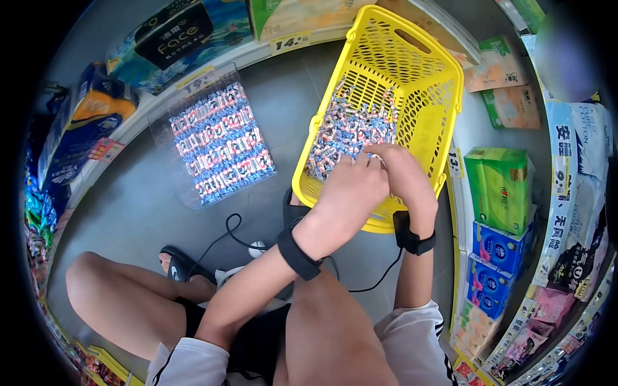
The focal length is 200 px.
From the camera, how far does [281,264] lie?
21.0 cm

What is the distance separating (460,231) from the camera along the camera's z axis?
0.600m

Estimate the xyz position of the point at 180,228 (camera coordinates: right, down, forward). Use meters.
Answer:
(-0.419, 0.082, 0.481)

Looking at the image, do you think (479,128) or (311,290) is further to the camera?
(479,128)

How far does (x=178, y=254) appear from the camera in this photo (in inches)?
19.57

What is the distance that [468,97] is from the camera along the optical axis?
476 mm

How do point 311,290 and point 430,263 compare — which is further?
point 430,263

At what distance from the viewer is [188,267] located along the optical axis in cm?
49.9

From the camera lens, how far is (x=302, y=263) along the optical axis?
20.8 centimetres

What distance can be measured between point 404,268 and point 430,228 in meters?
0.095

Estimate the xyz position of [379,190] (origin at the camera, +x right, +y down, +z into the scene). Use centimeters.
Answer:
(7.6, -1.4, 24.8)

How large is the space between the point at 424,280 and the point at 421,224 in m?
0.117

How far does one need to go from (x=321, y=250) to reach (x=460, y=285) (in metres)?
0.898

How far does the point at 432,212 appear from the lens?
28.2cm

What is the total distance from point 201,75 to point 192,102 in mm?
115

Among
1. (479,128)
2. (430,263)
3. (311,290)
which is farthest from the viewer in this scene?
(479,128)

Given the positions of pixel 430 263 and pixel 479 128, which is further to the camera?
pixel 479 128

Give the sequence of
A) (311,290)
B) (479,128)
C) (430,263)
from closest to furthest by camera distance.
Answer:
(311,290), (430,263), (479,128)

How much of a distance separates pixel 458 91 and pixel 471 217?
46.1 cm

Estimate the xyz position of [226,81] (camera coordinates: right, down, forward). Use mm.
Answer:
(-248, -317, 414)

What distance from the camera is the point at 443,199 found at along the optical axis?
0.701 m

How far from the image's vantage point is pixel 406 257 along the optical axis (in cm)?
32.6

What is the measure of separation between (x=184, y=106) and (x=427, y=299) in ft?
2.424
